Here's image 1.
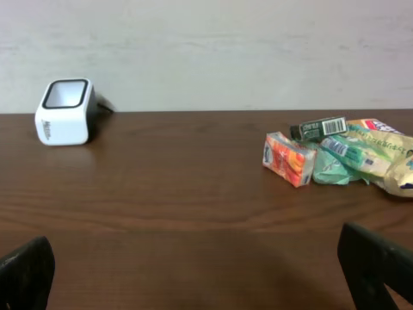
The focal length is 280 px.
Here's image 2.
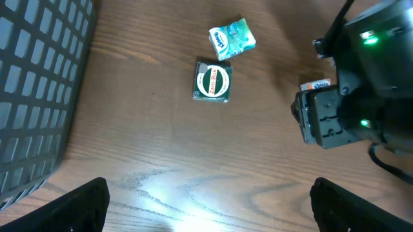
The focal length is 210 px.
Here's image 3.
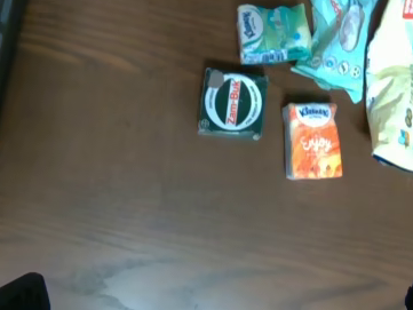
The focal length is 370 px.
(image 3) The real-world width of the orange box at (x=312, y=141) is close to 5 cm.
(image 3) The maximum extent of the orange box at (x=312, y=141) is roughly 7 cm.
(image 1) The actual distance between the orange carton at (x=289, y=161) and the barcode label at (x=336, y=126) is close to 9 cm.
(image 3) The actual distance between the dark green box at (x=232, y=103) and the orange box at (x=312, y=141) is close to 9 cm.
